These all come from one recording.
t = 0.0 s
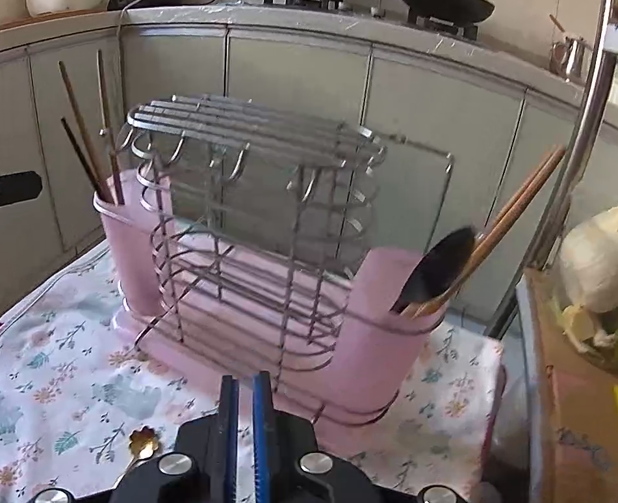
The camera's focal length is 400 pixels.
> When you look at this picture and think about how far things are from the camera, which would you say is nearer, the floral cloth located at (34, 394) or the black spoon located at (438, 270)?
The black spoon.
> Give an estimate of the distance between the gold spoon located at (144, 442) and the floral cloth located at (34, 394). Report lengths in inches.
4.9in.
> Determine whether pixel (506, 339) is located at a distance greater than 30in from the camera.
Yes.
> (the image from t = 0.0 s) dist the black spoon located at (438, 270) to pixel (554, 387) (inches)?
12.6in.
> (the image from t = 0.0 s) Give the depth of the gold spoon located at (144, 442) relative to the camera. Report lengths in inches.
11.0in.
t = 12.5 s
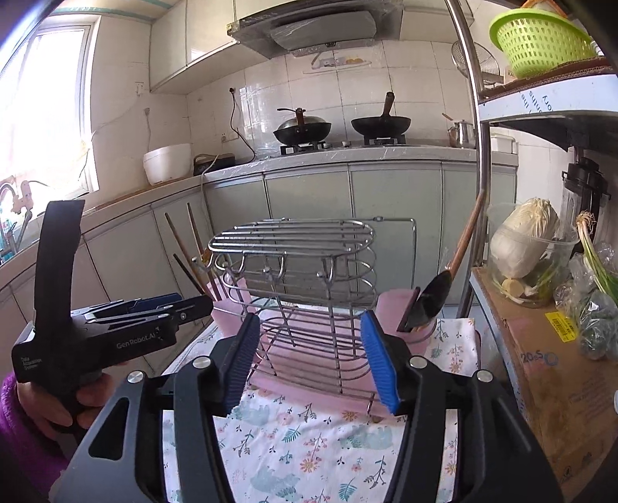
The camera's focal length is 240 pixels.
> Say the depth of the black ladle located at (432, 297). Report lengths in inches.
4.8in.
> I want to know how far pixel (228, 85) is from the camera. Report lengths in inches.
53.4in.
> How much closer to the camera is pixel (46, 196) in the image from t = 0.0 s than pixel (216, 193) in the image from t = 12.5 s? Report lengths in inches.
7.4in.
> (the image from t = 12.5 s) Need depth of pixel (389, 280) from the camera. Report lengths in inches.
43.1in.
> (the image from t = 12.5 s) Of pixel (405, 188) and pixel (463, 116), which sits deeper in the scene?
Pixel (463, 116).
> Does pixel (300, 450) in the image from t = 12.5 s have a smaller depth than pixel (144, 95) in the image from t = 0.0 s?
Yes.
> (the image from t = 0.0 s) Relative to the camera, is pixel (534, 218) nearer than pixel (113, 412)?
No.
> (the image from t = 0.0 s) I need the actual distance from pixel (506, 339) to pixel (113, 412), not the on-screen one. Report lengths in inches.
46.3in.
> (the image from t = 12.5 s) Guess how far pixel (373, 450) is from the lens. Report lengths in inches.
8.0in.
